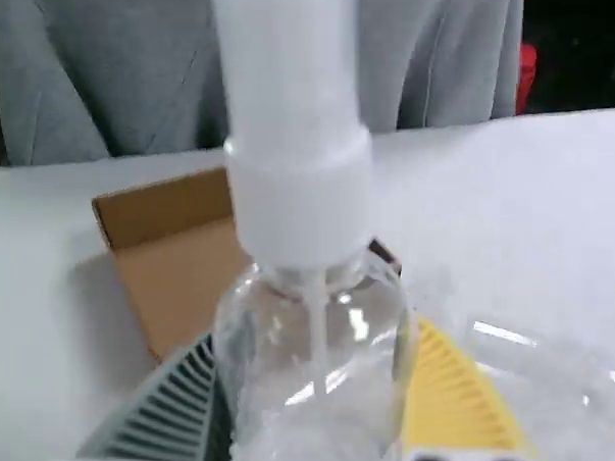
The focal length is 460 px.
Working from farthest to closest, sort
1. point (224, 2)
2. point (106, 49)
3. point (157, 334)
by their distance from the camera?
point (106, 49) → point (157, 334) → point (224, 2)

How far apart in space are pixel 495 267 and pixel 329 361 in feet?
1.067

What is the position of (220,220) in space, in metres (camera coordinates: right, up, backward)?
(-0.079, 0.009, -0.419)

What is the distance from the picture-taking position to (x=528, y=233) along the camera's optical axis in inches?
16.19

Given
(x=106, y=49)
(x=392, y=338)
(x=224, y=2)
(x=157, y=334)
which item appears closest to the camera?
(x=224, y=2)

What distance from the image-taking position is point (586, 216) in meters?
0.433

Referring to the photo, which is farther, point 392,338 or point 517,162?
point 517,162

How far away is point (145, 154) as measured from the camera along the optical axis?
0.529 meters

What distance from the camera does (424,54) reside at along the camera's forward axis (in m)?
0.524

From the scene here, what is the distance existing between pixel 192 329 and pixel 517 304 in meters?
0.240

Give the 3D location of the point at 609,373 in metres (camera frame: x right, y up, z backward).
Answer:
(0.198, -0.094, -0.303)

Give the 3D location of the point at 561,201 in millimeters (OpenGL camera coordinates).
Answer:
(246, 28, -449)

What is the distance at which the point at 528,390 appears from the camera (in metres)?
0.293

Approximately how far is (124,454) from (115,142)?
49.0 centimetres

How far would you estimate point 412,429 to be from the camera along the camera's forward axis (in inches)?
3.24

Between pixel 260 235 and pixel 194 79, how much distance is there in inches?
17.20

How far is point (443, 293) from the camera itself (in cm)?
35.4

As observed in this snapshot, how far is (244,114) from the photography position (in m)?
0.073

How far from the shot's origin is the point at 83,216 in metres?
0.421

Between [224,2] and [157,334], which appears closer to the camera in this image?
[224,2]

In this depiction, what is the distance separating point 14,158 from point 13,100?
0.197 feet

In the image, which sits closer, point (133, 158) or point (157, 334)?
point (157, 334)

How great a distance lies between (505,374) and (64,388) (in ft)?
0.936
